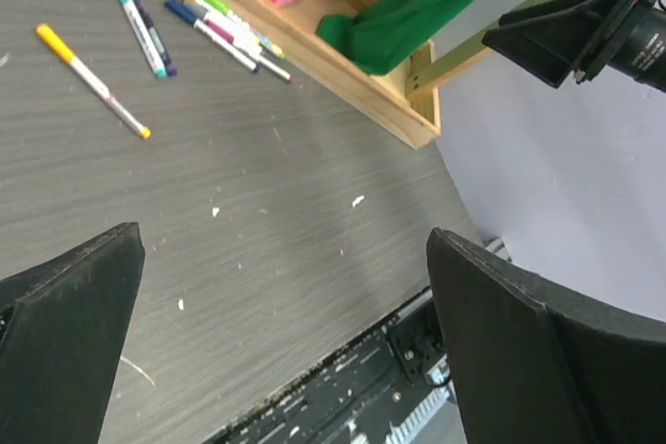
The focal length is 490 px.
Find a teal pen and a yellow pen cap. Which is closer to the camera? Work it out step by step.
Teal pen: at (140, 31), depth ≈ 53.3 cm
Yellow pen cap: at (45, 31), depth ≈ 45.6 cm
Compare the depths: 45.6 < 53.3
Answer: yellow pen cap
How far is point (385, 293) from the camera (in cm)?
64.0
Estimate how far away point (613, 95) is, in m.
0.740
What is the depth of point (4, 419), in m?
0.077
